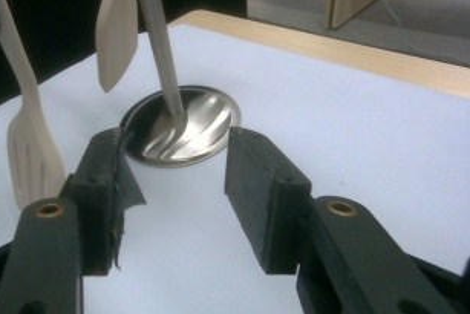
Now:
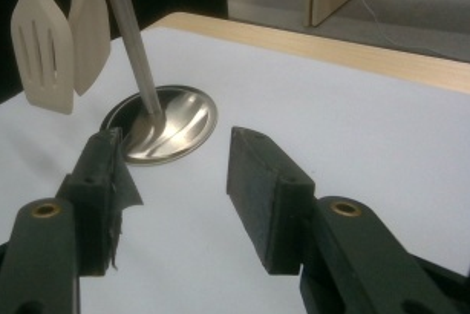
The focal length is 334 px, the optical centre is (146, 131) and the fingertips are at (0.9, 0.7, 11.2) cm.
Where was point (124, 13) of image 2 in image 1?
[154, 10]
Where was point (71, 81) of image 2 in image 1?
[98, 78]
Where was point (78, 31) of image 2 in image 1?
[108, 26]
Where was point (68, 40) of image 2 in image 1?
[98, 38]
